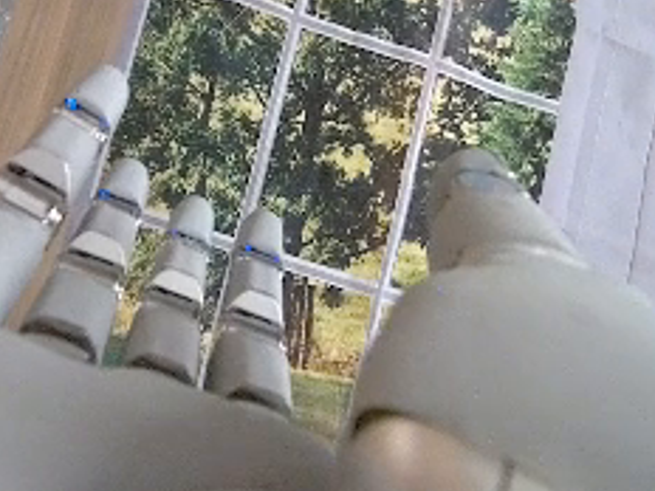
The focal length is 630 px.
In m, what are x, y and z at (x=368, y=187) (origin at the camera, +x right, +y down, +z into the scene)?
(0.031, -0.049, 0.581)

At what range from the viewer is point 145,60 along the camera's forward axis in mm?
532

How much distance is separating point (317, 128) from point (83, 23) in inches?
9.34

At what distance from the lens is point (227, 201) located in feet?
1.785

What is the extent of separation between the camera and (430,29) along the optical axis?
60.9cm

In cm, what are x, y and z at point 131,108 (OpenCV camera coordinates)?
(-17.3, -11.1, 52.6)

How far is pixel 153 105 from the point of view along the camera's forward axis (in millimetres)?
531

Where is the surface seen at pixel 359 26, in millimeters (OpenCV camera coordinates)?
(24, -186, 590)

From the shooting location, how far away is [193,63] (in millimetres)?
543

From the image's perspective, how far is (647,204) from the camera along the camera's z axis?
2.185 ft

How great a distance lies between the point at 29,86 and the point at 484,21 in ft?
1.464

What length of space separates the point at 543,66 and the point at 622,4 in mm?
108

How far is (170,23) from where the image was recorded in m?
0.540

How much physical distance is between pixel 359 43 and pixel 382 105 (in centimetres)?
5.7

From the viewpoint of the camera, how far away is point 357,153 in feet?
1.904

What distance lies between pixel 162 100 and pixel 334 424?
0.300 meters

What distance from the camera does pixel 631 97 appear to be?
0.670m

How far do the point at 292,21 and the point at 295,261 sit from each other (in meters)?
0.201
